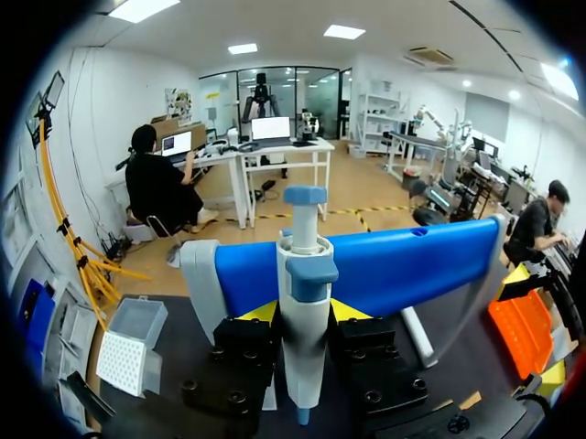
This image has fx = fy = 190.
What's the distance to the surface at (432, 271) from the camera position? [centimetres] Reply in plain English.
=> The surface at (432, 271) is at a depth of 12.4 cm.
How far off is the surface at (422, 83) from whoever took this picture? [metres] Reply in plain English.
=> The surface at (422, 83) sits 3.124 m from the camera.
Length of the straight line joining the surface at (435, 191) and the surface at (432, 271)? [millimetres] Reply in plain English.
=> The Euclidean distance from the surface at (435, 191) to the surface at (432, 271) measures 2704 mm.
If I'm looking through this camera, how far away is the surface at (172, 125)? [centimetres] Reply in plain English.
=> In camera coordinates, the surface at (172, 125) has a depth of 248.3 cm.
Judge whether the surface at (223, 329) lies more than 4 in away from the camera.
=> no
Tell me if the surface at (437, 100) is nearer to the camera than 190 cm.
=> no
